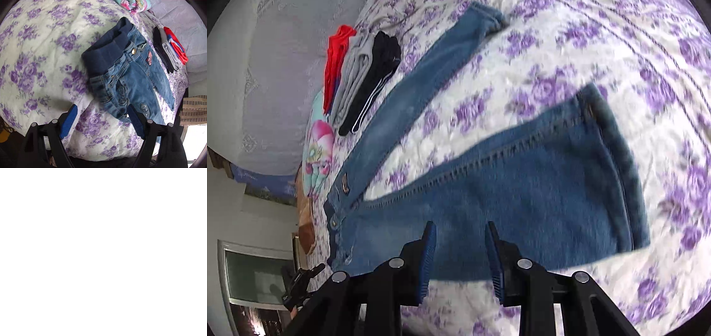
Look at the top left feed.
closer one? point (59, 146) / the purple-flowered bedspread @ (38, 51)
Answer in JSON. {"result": "point (59, 146)"}
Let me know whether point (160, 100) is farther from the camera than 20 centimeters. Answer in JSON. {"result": true}
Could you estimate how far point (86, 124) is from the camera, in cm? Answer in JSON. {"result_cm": 13.7}
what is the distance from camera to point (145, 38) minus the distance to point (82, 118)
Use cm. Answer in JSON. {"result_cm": 15.8}
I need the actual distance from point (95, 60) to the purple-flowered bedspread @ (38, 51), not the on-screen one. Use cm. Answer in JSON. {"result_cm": 10.2}
